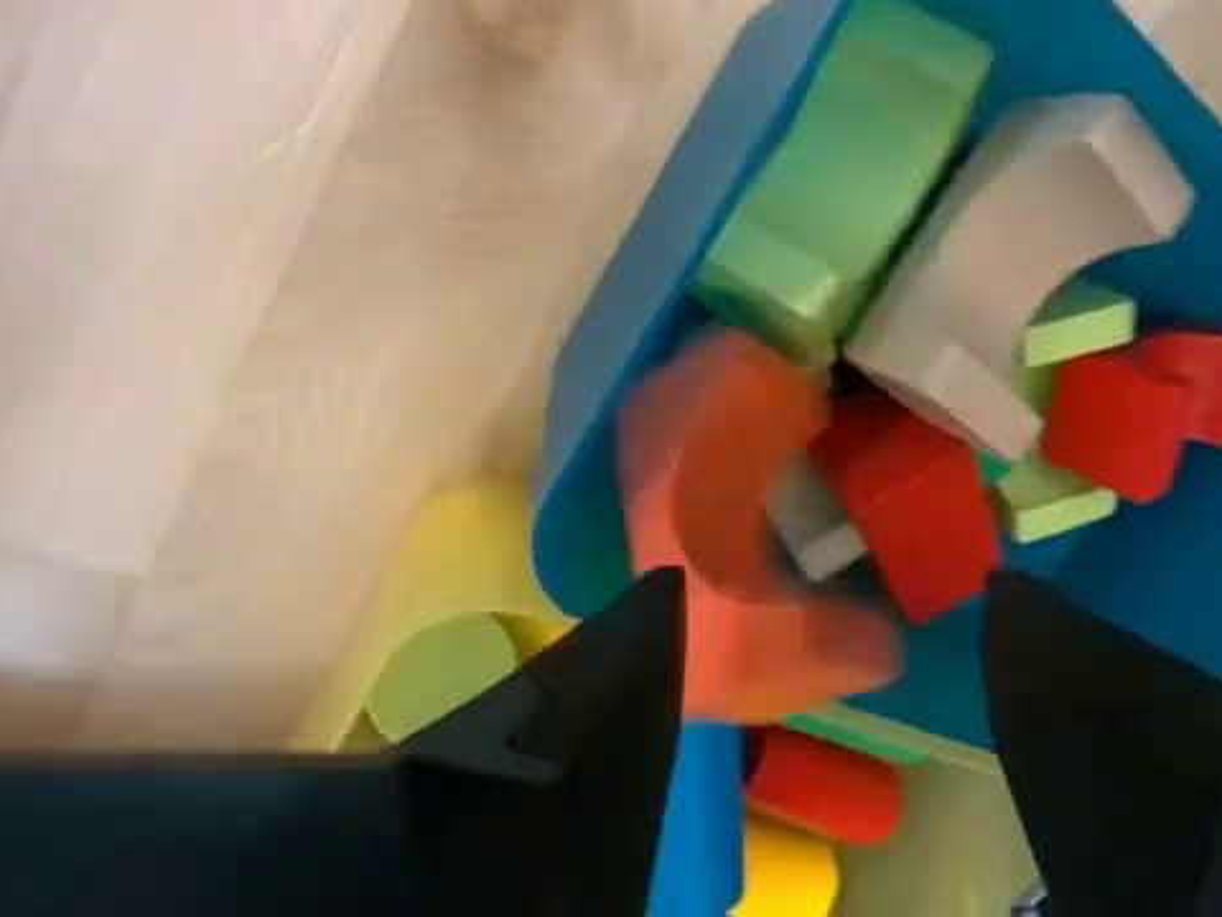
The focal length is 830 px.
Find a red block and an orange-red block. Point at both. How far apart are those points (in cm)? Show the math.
Red block: at (897, 467), depth ≈ 18.4 cm
Orange-red block: at (823, 788), depth ≈ 25.6 cm
Gap across the image ≈ 10.0 cm
Depth gap = 25.6 - 18.4 = 7.2 cm
Distance = sqrt(gap across the image^2 + depth gap^2) = sqrt(10.0^2 + 7.2^2) = 12.3 cm
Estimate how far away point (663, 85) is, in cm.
17.1
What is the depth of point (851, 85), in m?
0.14
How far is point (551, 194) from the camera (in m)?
0.17
